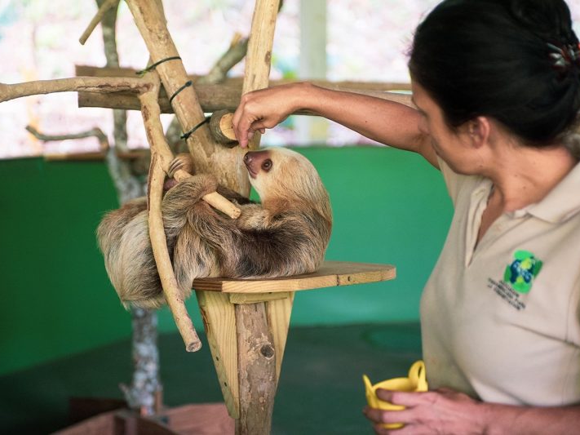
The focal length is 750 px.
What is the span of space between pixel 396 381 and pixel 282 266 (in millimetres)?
515

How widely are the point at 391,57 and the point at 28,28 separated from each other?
8.71 feet

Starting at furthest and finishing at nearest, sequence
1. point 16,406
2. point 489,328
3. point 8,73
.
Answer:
point 8,73
point 16,406
point 489,328

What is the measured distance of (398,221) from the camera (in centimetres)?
503

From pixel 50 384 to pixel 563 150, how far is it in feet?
10.9

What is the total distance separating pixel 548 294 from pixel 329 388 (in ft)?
9.53

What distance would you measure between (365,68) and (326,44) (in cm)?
60

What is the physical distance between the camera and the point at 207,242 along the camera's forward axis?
158 centimetres

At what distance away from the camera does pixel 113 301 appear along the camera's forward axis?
179 inches

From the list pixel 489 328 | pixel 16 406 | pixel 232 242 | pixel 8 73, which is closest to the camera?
pixel 489 328

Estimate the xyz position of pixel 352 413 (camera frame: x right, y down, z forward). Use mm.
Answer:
(295, 921, 3519)

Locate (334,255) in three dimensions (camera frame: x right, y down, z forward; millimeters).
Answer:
(297, 254, 4950)

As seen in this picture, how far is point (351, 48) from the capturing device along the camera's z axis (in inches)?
226

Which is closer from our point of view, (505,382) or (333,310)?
(505,382)

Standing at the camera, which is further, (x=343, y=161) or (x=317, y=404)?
(x=343, y=161)

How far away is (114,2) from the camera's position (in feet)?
7.29

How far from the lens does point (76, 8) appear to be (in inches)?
193

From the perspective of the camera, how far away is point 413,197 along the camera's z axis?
16.5 ft

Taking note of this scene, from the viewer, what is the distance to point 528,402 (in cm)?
108

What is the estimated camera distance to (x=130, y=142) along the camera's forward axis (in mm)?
5179

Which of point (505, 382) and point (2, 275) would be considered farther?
point (2, 275)

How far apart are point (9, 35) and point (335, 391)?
2888 millimetres

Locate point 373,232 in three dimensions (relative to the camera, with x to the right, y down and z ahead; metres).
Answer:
(0.56, 0.10, 5.01)
